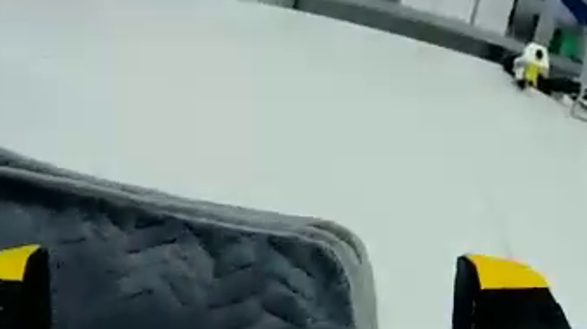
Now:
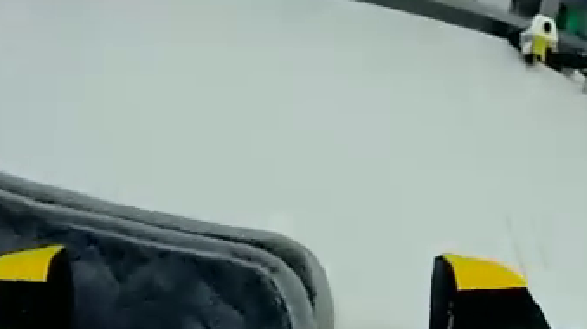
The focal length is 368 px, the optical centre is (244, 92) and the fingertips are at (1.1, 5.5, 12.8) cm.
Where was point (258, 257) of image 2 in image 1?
[319, 234]
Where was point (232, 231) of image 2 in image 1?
[292, 217]
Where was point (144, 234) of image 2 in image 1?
[232, 220]
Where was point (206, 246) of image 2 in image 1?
[280, 228]
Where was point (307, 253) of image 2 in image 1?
[351, 233]
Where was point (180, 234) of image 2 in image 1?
[259, 220]
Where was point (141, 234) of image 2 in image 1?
[229, 220]
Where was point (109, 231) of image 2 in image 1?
[201, 217]
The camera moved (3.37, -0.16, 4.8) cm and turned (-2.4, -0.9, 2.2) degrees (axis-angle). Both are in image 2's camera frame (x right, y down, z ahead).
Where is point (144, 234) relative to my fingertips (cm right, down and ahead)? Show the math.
Same point in image 1: (232, 220)
Lens distortion: too large to triangulate
Depth: about 13.6 cm
Right of the camera: about -4.0 cm
Down from the camera: about 5.7 cm
From the fingertips = (right, down, depth) - fingertips = (-4.0, 5.7, 13.6) - (1.1, 5.5, 12.8) = (-5.1, 0.2, 0.8) cm
Between the fingers? no
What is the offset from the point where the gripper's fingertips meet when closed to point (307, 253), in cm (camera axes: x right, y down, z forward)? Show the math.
Same point in image 1: (351, 233)
Lens distortion: too large to triangulate
Depth: about 13.8 cm
Right of the camera: about 2.6 cm
Down from the camera: about 6.6 cm
From the fingertips = (right, down, depth) - fingertips = (2.6, 6.6, 13.8) - (1.1, 5.5, 12.8) = (1.5, 1.1, 1.0) cm
Between the fingers? maybe
